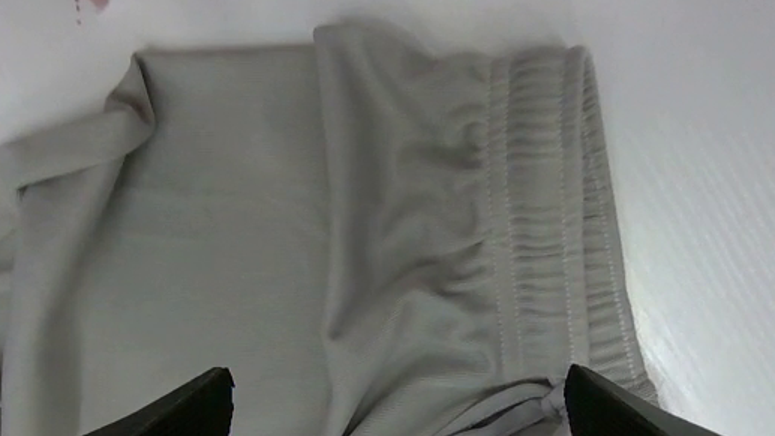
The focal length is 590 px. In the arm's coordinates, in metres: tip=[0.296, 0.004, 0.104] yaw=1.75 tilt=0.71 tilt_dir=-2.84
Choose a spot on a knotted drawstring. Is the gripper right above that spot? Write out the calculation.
Knotted drawstring: pixel (520, 406)
Going straight down, the gripper lands at: (421, 316)
Error right in the picture ≈ 0.040 m
Error up in the picture ≈ -0.036 m
Picture right, in the arm's axes = (cos(yaw), sin(yaw)) = (cos(1.75), sin(1.75)) = (-0.178, 0.984)
Picture up, in the arm's axes = (-sin(yaw), cos(yaw)) = (-0.984, -0.178)
Move = error right · picture right + error up · picture up = 0.040 · (-0.178, 0.984) + (-0.036) · (-0.984, -0.178) = (0.028, 0.046) m
Target = tip + move = (0.296, 0.004) + (0.028, 0.046) = (0.324, 0.050) m
Distance to move = √(0.028² + 0.046²) = 0.054 m
Lined up (within 0.02 m)? 0.054 ≥ 0.02, so no
